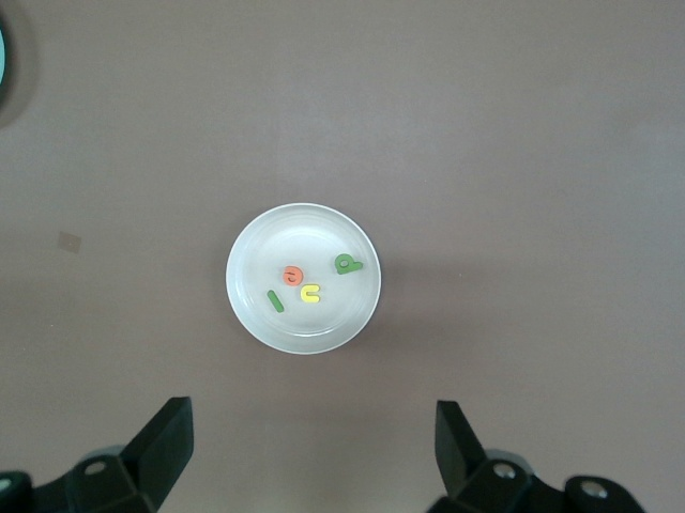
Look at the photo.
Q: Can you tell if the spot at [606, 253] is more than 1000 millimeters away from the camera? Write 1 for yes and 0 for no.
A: 0
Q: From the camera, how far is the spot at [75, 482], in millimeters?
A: 100 millimeters
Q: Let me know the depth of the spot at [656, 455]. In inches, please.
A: 22.8 inches
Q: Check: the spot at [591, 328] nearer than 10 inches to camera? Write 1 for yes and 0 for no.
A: 0
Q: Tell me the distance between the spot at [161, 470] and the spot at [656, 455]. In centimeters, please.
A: 70.6 centimeters
